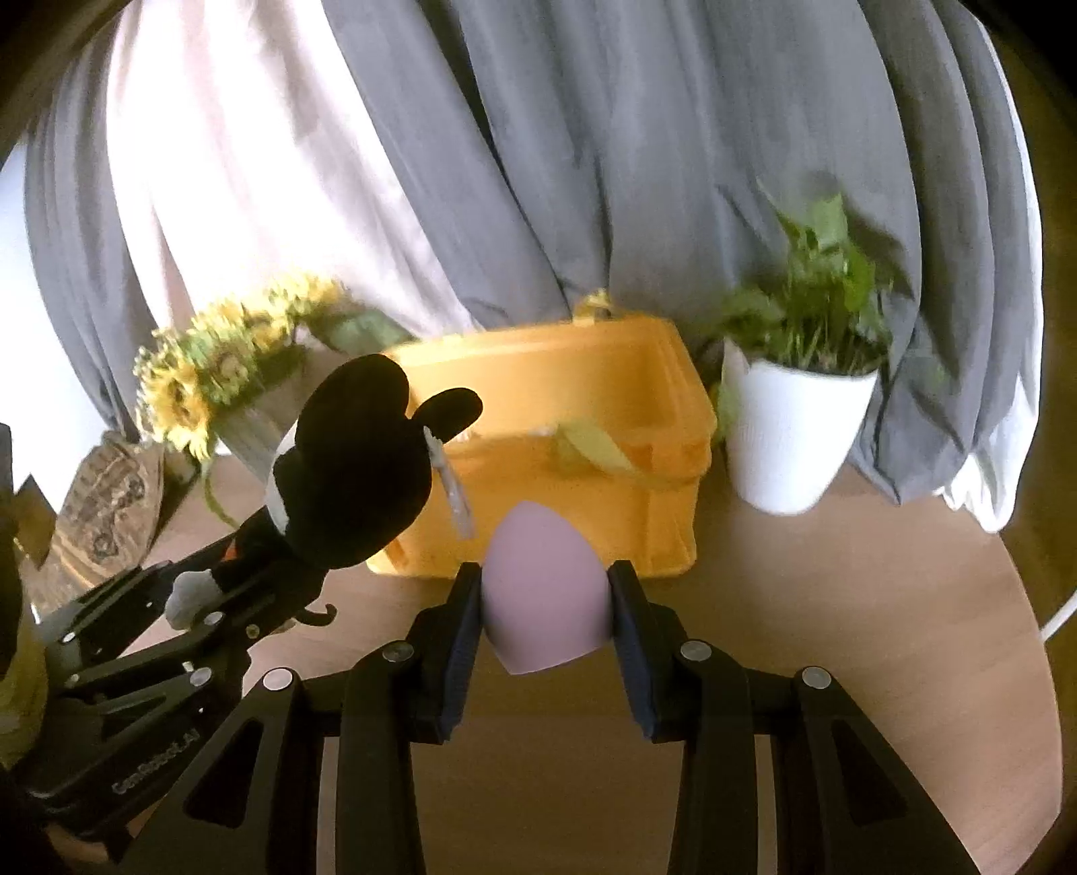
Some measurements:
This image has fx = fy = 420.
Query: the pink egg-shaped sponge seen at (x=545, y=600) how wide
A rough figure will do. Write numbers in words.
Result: thirty-three millimetres
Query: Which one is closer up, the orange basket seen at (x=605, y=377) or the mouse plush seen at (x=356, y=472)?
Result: the mouse plush
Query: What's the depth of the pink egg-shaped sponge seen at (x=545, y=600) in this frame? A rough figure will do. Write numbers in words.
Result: ninety-seven millimetres
